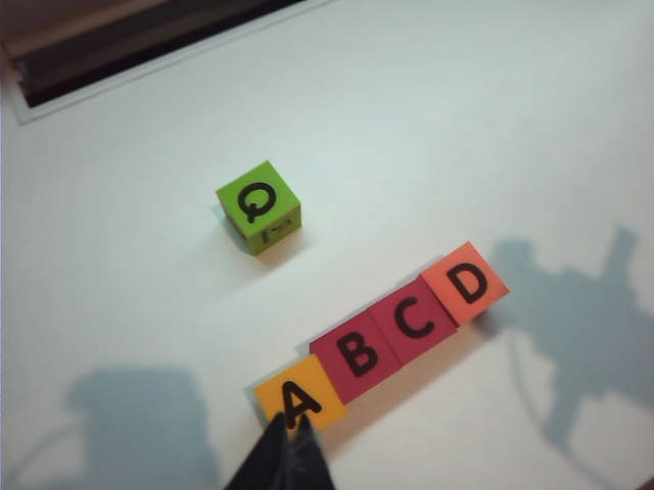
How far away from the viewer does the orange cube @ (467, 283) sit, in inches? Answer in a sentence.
From the viewpoint of this photo, the orange cube @ (467, 283) is 14.3 inches away.
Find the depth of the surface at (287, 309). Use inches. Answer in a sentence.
The picture puts the surface at (287, 309) at a depth of 15.7 inches.
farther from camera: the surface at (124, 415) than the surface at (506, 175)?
nope
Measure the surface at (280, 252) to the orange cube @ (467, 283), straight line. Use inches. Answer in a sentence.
The distance from the surface at (280, 252) to the orange cube @ (467, 283) is 6.5 inches.
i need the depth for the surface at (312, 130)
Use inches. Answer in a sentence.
In camera coordinates, the surface at (312, 130) has a depth of 18.2 inches.
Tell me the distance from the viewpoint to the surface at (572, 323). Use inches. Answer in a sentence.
The surface at (572, 323) sits 16.0 inches from the camera.
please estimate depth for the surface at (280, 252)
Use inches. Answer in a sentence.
The z-distance from the camera to the surface at (280, 252) is 16.4 inches.
